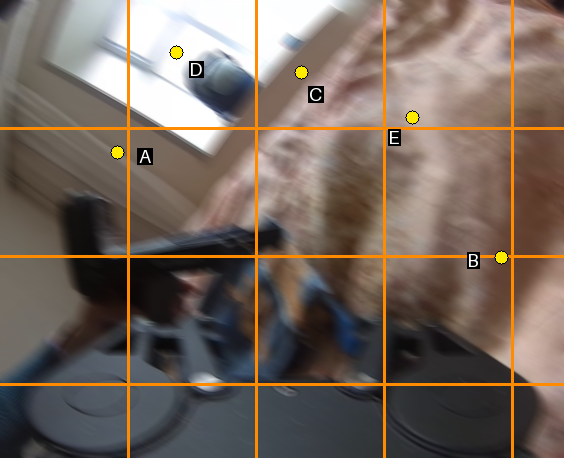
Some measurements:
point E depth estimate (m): 0.15
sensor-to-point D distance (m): 1.65
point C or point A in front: point C
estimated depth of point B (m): 0.08
